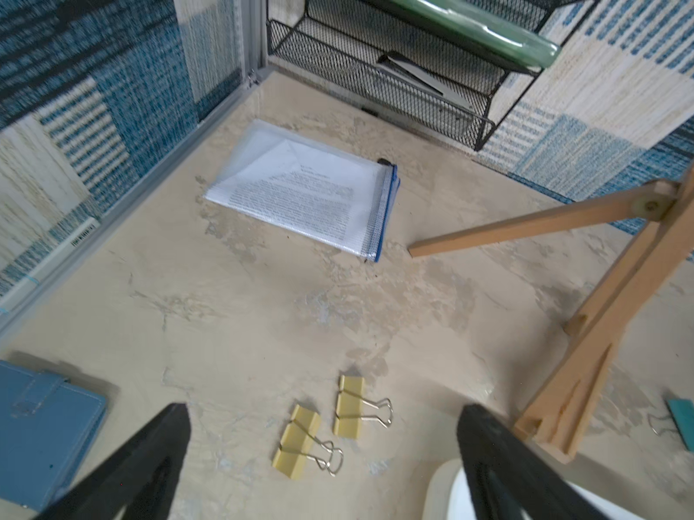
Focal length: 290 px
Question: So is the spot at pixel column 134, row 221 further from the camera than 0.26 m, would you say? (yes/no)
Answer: Yes

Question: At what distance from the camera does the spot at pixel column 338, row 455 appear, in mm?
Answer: Roughly 273 mm from the viewpoint.

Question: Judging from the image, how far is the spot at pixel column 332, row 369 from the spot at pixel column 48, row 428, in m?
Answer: Around 0.237 m, point to point.

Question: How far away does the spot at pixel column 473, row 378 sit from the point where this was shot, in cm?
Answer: Depth: 33.7 cm.

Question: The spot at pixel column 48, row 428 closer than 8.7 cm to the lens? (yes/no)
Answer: No

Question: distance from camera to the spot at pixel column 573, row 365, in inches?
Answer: Roughly 9.7 in.

